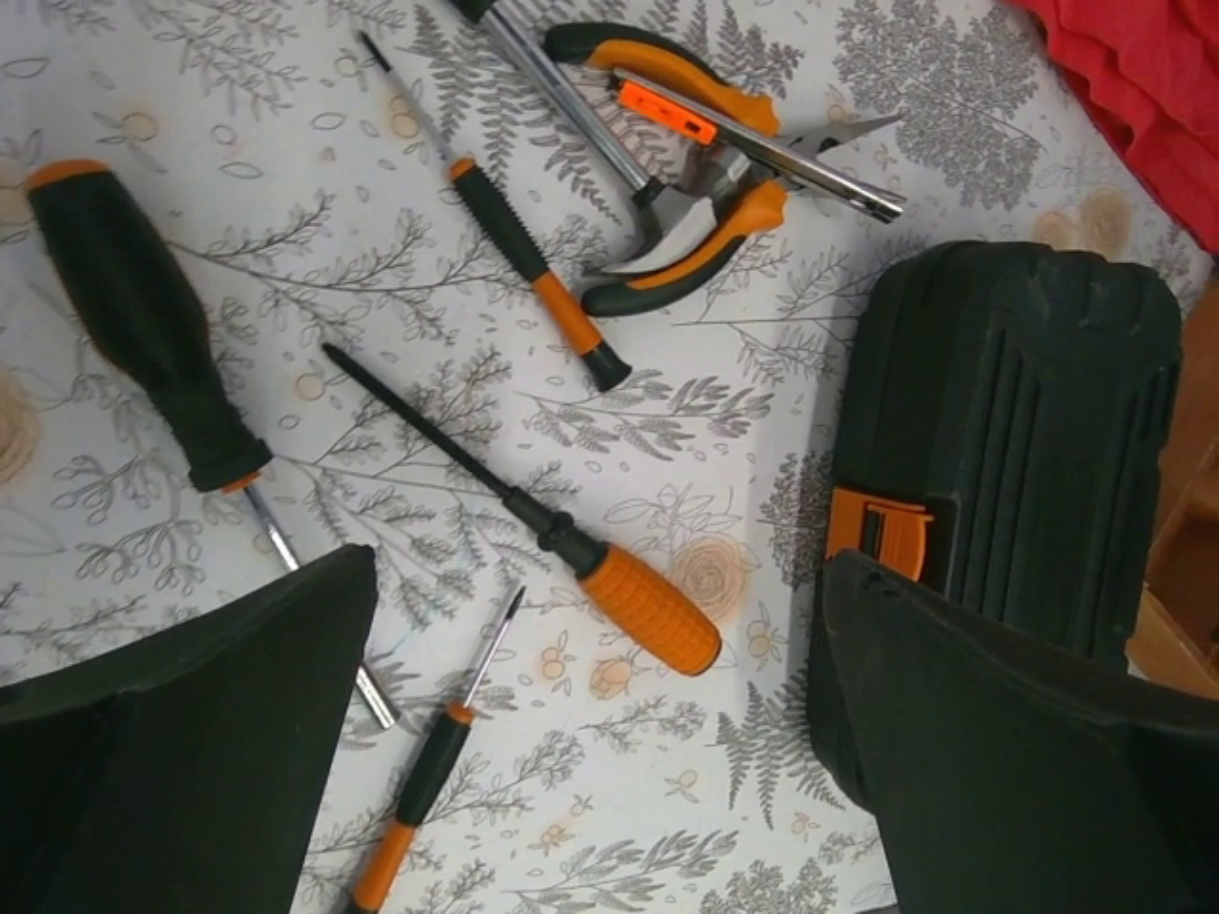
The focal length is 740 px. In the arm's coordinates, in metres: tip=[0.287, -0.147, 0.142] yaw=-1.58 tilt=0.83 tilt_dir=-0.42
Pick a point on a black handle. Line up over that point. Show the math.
Black handle: at (138, 305)
Spot straight below the gripper: (455, 475)
Offset right in the picture ≈ -0.092 m
Offset up in the picture ≈ 0.055 m
Picture right, in the arm's axes = (cos(yaw), sin(yaw)) = (cos(-1.58), sin(-1.58)) = (-0.009, -1.000)
Picture up, in the arm's axes = (-sin(yaw), cos(yaw)) = (1.000, -0.009)
Move = offset right · picture right + offset up · picture up = -0.092 · (-0.009, -1.000) + 0.055 · (1.000, -0.009) = (0.056, 0.092) m
Goal = tip + move = (0.287, -0.147) + (0.056, 0.092) = (0.343, -0.055) m
Length of the move = √(0.056² + 0.092²) = 0.108 m
Lined up to begin with (within 0.02 m)? 0.108 ≥ 0.02, so no
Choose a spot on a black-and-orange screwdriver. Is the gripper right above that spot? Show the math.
Black-and-orange screwdriver: at (421, 789)
Spot straight below the gripper: (455, 475)
Offset right in the picture ≈ -0.018 m
Offset up in the picture ≈ -0.112 m
Picture right, in the arm's axes = (cos(yaw), sin(yaw)) = (cos(-1.58), sin(-1.58)) = (-0.009, -1.000)
Picture up, in the arm's axes = (-sin(yaw), cos(yaw)) = (1.000, -0.009)
Move = offset right · picture right + offset up · picture up = -0.018 · (-0.009, -1.000) + (-0.112) · (1.000, -0.009) = (-0.112, 0.019) m
Goal = tip + move = (0.287, -0.147) + (-0.112, 0.019) = (0.175, -0.128) m
Length of the move = √((-0.112)² + 0.019²) = 0.114 m
Lined up (within 0.02 m)? 0.114 ≥ 0.02, so no
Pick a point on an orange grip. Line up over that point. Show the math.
Orange grip: at (629, 589)
Spot straight below the gripper: (455, 475)
Offset right in the picture ≈ 0.057 m
Offset up in the picture ≈ -0.043 m
Picture right, in the arm's axes = (cos(yaw), sin(yaw)) = (cos(-1.58), sin(-1.58)) = (-0.009, -1.000)
Picture up, in the arm's axes = (-sin(yaw), cos(yaw)) = (1.000, -0.009)
Move = offset right · picture right + offset up · picture up = 0.057 · (-0.009, -1.000) + (-0.043) · (1.000, -0.009) = (-0.044, -0.057) m
Goal = tip + move = (0.287, -0.147) + (-0.044, -0.057) = (0.243, -0.204) m
Length of the move = √((-0.044)² + (-0.057)²) = 0.072 m
Lined up to begin with (within 0.02 m)? 0.072 ≥ 0.02, so no
